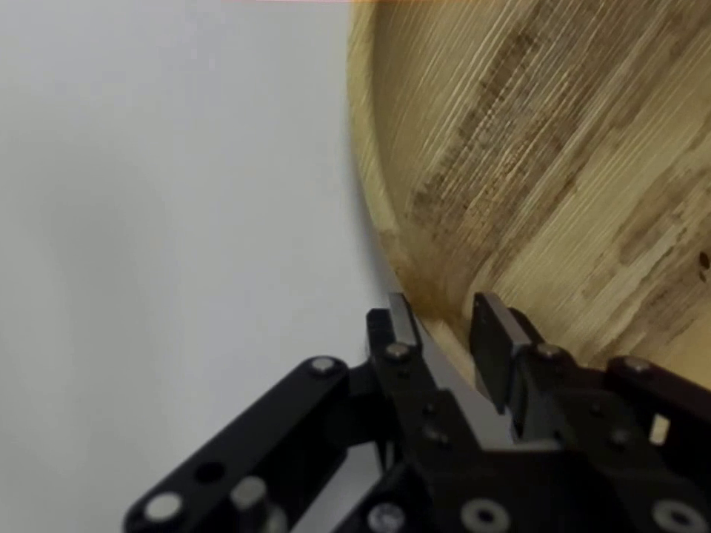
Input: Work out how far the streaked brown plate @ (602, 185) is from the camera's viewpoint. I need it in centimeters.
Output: about 20.3 centimeters
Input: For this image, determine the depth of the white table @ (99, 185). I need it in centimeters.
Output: about 15.0 centimeters
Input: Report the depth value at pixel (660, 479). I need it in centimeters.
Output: about 7.8 centimeters
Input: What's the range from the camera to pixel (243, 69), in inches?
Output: about 6.2 inches
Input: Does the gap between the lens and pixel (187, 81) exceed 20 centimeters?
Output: no
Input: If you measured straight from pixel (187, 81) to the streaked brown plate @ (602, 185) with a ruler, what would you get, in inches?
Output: about 6.2 inches
